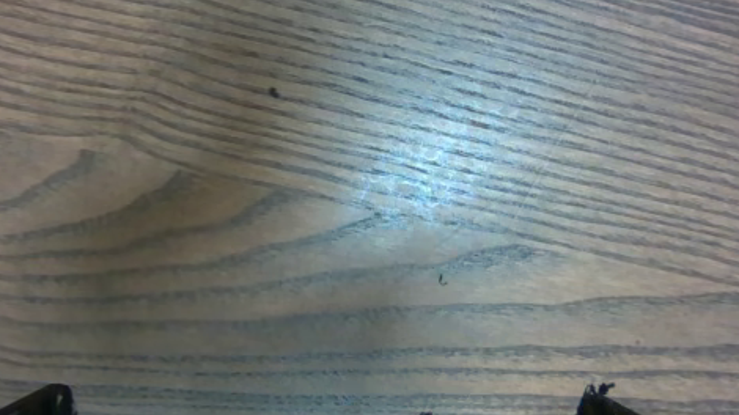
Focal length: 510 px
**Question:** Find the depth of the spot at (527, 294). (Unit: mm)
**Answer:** 179 mm

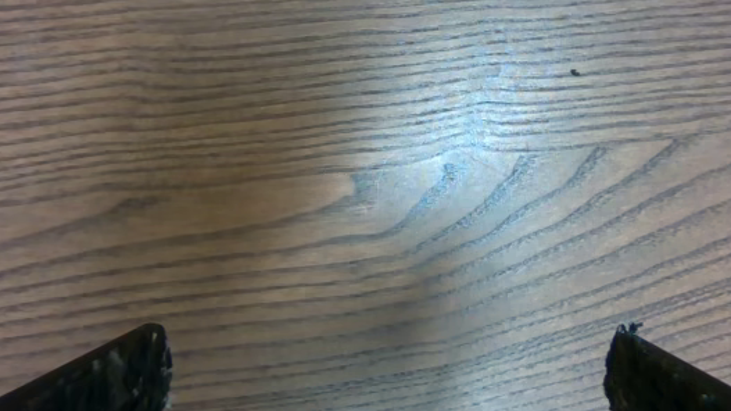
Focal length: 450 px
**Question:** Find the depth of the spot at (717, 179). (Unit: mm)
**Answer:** 177 mm

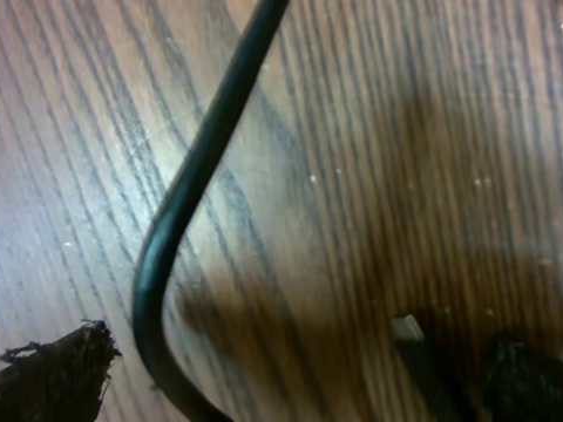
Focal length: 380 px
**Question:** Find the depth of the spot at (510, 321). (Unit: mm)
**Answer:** 93 mm

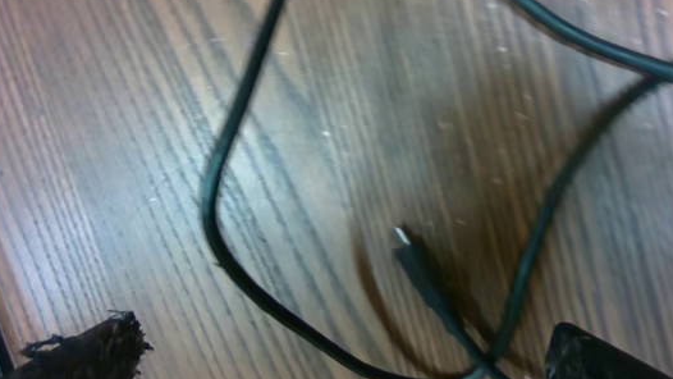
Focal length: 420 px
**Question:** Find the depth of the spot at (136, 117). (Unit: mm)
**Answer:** 175 mm

